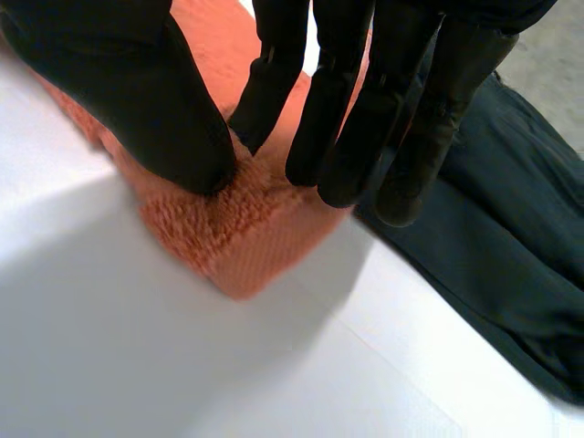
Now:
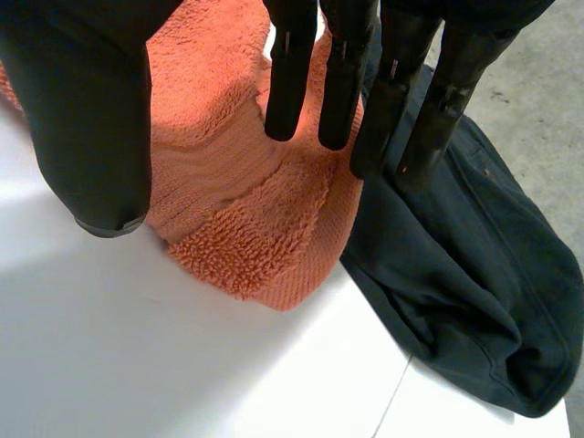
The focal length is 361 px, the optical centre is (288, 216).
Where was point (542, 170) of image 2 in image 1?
[569, 113]
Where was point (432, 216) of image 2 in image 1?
[548, 246]
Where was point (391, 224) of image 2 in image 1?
[507, 266]
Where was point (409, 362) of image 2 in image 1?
[555, 408]
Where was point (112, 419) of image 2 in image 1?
out of view
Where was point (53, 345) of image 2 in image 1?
out of view
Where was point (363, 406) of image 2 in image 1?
out of view
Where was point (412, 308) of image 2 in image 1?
[541, 346]
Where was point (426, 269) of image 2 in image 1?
[555, 308]
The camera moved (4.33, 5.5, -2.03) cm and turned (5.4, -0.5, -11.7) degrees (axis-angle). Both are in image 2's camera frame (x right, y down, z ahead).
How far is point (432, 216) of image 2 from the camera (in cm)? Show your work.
Match in image 1: (548, 246)
Lens distortion: small
Without the rotation = (548, 246) rotated by (-5.4, 0.5, 11.7) degrees = (543, 335)
Parallax in y = 335 - 216 = 119 px
Pixels from centre = 335 - 216 = 119 px
Depth = (focal length * move down - pixels from centre * move ahead) / parallax = (361 * 5.5 - 119 * (-2.03)) / 119 = (1985.5 - (-241.57)) / 119 = 2227.07 / 119 = 18.7 cm
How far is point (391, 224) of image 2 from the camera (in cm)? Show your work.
Match in image 1: (507, 266)
Lens distortion: small
Without the rotation = (507, 266) rotated by (-5.4, 0.5, 11.7) degrees = (498, 347)
Parallax in y = 347 - 224 = 123 px
Pixels from centre = 347 - 216 = 131 px
Depth = (focal length * move down - pixels from centre * move ahead) / parallax = (361 * 5.5 - 131 * (-2.03)) / 123 = (1985.5 - (-265.93)) / 123 = 2251.43 / 123 = 18.3 cm
